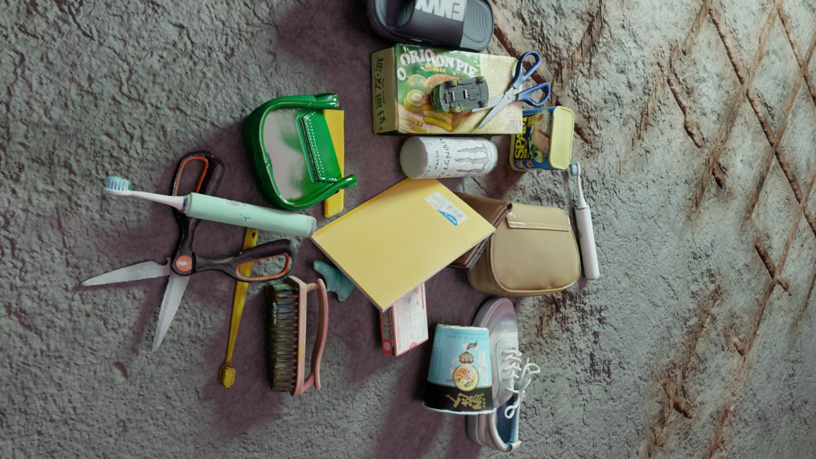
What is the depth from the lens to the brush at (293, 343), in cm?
71.3
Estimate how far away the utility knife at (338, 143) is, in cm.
75.0
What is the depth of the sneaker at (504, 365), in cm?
91.9
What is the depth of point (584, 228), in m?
1.05
